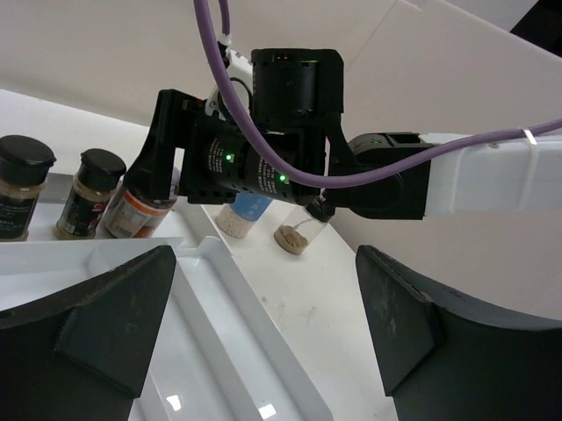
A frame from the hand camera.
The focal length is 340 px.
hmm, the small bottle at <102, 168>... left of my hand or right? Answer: left
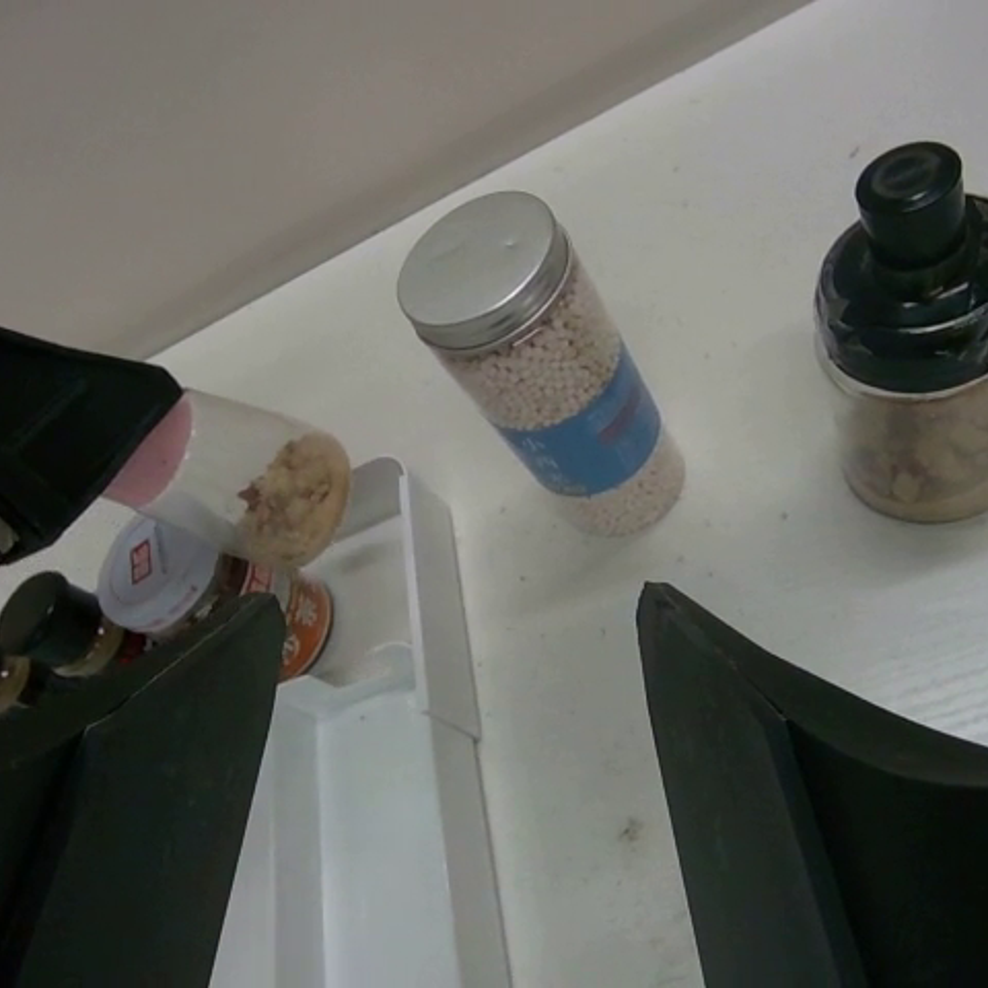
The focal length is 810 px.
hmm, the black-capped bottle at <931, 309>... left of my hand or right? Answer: right
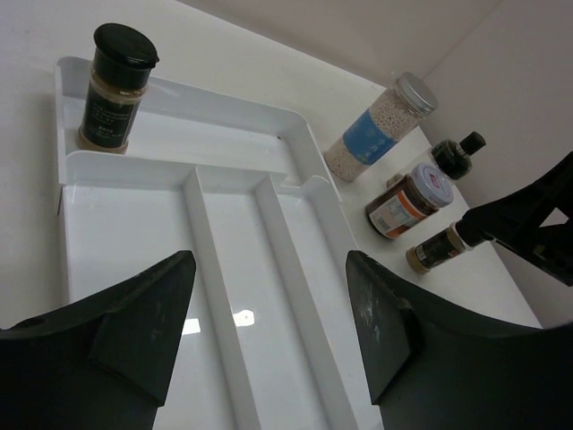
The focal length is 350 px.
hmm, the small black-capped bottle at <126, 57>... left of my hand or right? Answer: left
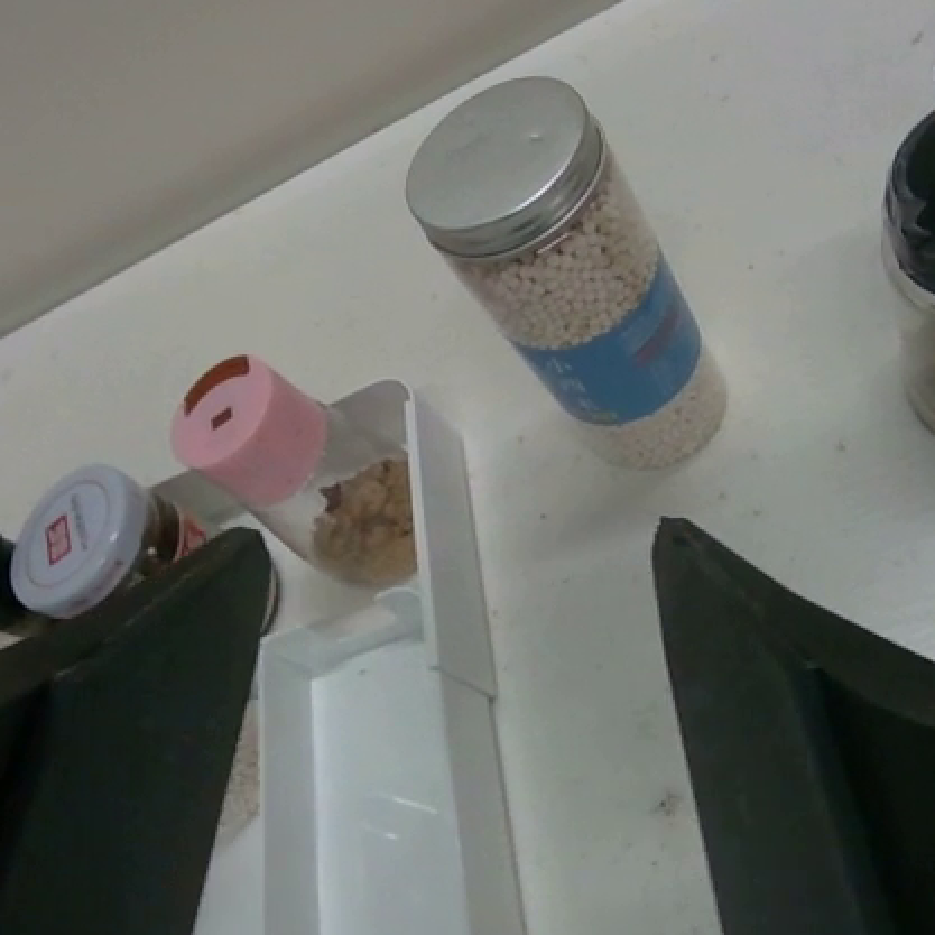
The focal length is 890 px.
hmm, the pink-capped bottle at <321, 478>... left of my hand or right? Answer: left
